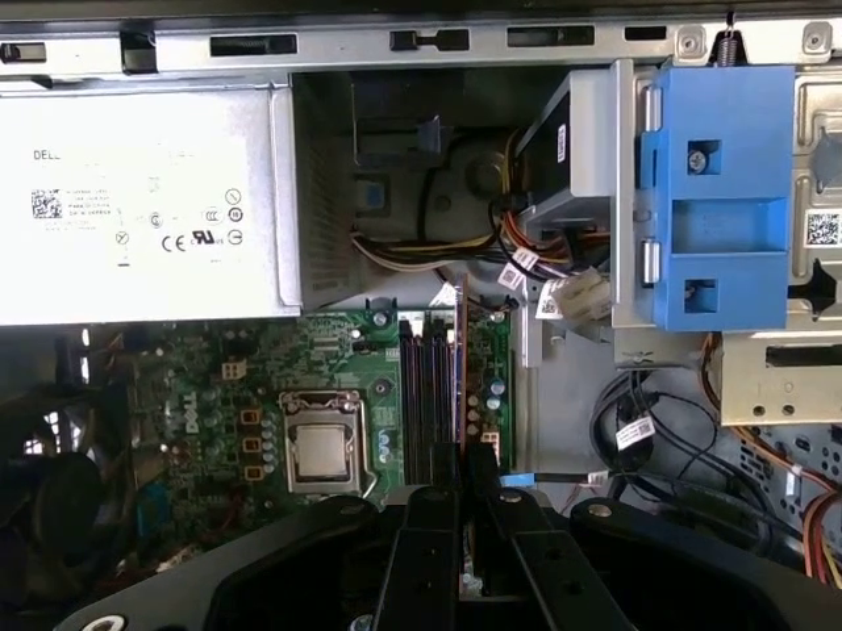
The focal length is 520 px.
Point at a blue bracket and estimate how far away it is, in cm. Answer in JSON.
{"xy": [717, 158], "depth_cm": 16.2}
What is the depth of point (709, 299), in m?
0.166
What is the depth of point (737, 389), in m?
0.176
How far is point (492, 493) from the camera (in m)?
0.124
